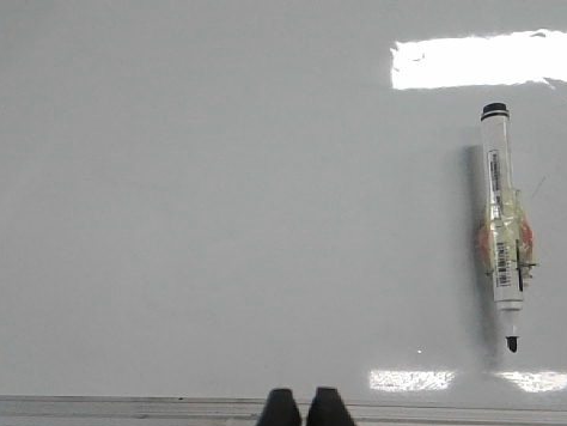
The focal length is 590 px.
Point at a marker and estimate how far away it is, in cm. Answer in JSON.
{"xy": [506, 239], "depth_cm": 31.1}
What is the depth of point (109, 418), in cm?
31.8
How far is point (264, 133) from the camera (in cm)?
36.6
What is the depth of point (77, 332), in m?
0.33
